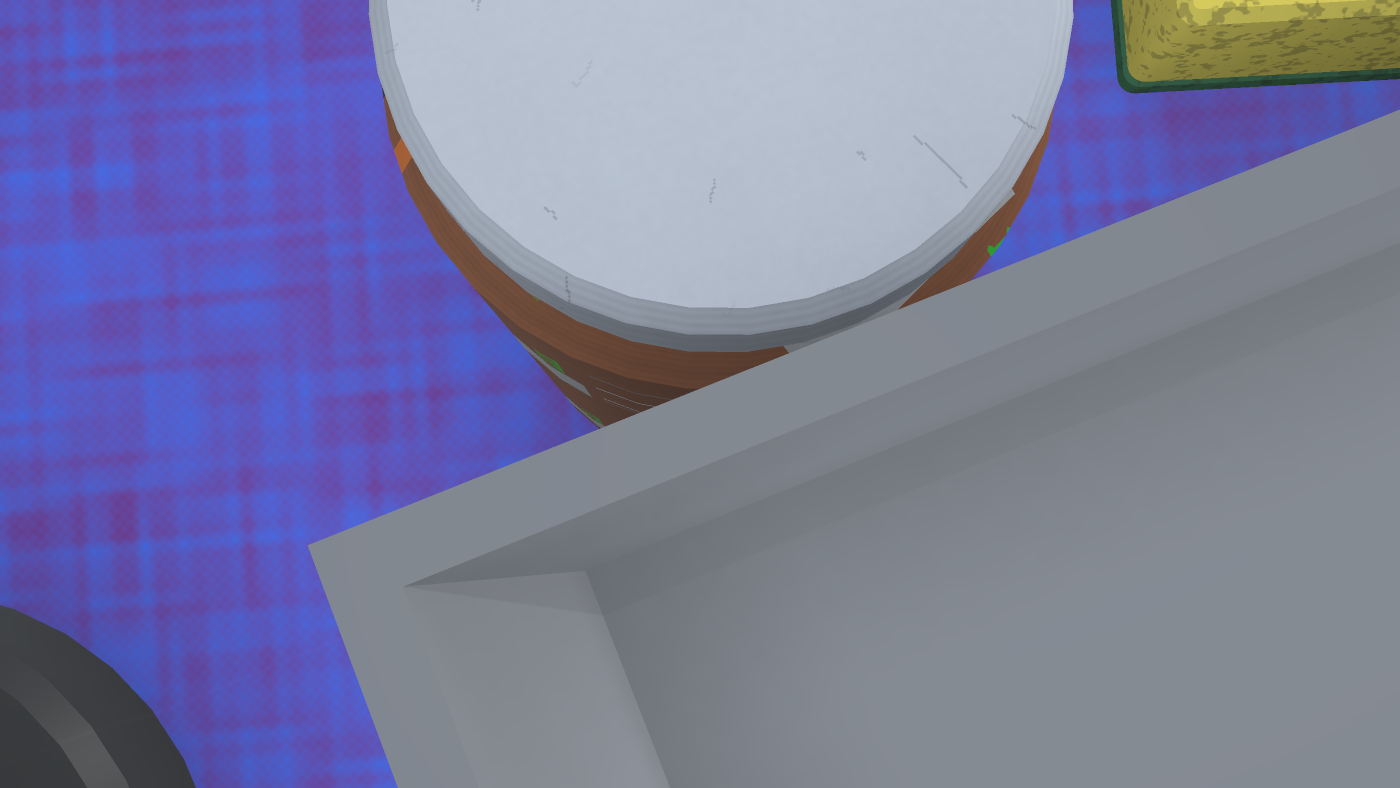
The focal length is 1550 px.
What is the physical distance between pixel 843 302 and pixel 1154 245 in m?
0.030

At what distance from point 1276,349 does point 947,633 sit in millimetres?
78

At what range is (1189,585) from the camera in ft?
0.899

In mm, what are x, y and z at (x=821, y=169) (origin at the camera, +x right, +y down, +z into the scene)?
(10, -19, 132)

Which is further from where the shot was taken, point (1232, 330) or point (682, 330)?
point (1232, 330)

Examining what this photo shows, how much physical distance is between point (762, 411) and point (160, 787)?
0.184 metres

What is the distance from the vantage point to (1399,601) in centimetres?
27.3

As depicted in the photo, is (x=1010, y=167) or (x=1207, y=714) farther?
(x=1207, y=714)

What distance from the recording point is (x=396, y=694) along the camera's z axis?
0.108 meters

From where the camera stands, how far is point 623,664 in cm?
27.3

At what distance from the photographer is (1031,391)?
0.278 metres

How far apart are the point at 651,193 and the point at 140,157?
18.4 centimetres

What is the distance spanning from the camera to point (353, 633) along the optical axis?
108 millimetres

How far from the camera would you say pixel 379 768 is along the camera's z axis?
274 mm

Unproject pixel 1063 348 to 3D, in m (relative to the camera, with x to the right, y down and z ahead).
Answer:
(0.036, -0.005, 0.154)

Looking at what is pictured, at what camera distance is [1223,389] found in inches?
10.93

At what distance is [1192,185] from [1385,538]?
0.235 ft

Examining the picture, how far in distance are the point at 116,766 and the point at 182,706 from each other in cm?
3.2

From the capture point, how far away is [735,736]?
0.271 meters

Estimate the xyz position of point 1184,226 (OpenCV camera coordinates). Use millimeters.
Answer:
(35, -12, 111)

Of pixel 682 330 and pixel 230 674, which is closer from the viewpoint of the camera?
pixel 682 330
